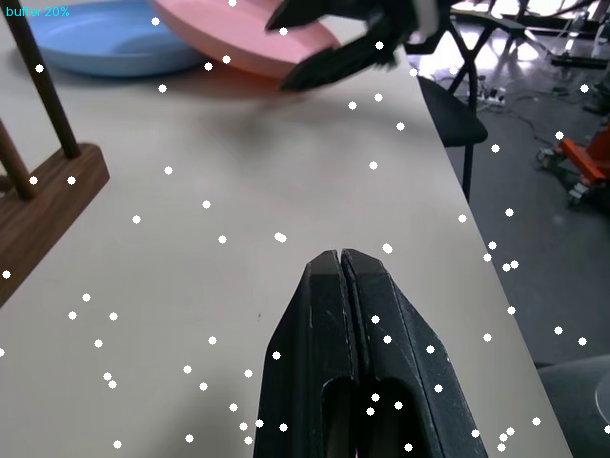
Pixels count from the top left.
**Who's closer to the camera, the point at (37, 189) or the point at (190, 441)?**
the point at (190, 441)

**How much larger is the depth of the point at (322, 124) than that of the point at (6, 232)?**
13.0 centimeters

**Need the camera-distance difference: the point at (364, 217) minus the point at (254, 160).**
-3.2 centimeters

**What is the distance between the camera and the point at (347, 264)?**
8.5 centimeters

